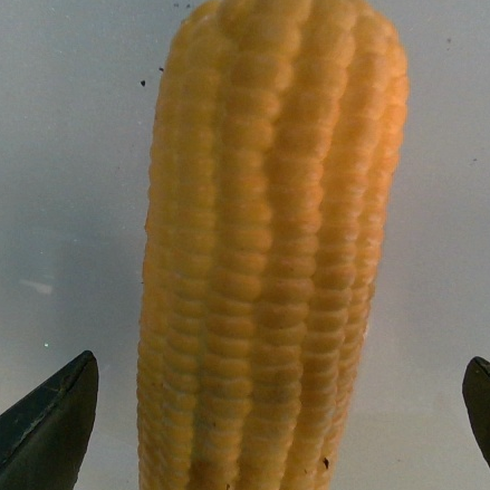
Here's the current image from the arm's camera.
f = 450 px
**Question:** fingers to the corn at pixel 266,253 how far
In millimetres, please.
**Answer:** 36 millimetres

